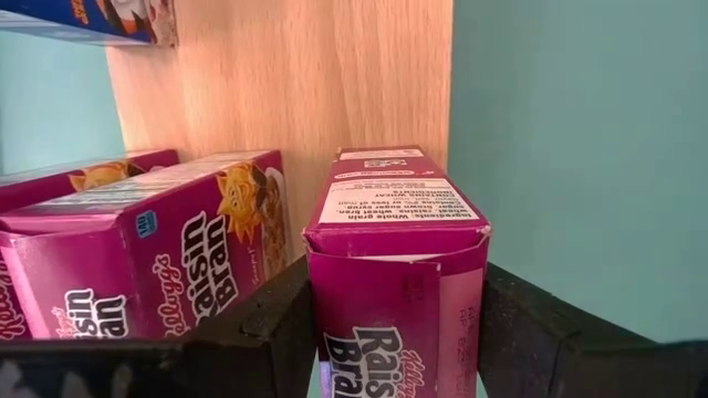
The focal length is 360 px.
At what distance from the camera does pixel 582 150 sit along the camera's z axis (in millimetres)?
224

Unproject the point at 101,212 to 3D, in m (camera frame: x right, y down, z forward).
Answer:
(-0.070, 0.003, 0.097)

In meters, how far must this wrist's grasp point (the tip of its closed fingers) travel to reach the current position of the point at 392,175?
0.029

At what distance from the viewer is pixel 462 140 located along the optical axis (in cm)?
23.2

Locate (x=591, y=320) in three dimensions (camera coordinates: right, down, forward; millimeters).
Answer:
(42, 21, 64)

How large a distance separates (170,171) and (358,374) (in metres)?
0.119

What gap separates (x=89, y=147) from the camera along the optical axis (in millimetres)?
272

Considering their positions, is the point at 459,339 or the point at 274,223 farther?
the point at 274,223

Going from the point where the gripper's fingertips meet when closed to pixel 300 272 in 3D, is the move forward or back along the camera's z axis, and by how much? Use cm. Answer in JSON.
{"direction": "back", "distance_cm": 2.3}

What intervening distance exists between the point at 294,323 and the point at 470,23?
0.682ft

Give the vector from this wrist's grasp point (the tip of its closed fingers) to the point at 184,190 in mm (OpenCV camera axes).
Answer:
(-68, -23, 11)

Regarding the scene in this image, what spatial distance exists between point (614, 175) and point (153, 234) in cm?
25.5

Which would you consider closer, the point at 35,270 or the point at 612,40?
the point at 35,270

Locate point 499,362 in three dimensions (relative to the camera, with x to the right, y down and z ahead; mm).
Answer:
(31, 35, 77)

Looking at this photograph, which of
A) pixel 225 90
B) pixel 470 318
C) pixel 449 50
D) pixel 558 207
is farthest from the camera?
pixel 558 207

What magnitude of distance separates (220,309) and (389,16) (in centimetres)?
15.7

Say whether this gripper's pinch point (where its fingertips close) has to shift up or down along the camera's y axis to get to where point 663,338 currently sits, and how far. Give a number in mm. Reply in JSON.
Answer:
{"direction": "down", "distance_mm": 77}

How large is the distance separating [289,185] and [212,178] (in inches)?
2.95

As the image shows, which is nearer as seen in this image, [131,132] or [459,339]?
[459,339]

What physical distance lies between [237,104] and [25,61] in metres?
0.189

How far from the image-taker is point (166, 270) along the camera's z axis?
0.111 m

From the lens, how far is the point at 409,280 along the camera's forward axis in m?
0.077

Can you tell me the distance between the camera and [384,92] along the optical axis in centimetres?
18.9

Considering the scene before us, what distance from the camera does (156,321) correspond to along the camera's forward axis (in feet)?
0.350

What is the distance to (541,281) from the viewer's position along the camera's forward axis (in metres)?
0.252

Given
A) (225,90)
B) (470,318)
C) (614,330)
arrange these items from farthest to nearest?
(225,90), (470,318), (614,330)

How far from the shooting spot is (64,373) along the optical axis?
0.118 ft
